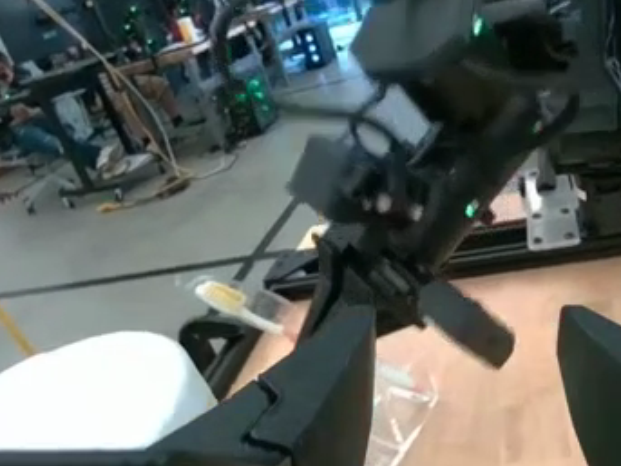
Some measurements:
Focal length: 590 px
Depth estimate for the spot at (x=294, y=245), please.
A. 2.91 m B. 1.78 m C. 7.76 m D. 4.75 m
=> A
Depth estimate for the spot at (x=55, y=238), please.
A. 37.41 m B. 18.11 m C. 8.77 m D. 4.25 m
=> D
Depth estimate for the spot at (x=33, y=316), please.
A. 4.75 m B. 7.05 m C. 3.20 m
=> C
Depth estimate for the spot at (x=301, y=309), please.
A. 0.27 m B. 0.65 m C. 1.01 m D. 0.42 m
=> B
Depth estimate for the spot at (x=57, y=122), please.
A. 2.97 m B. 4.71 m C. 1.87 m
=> B
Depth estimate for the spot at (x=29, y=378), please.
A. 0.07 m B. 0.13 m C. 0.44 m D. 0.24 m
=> D
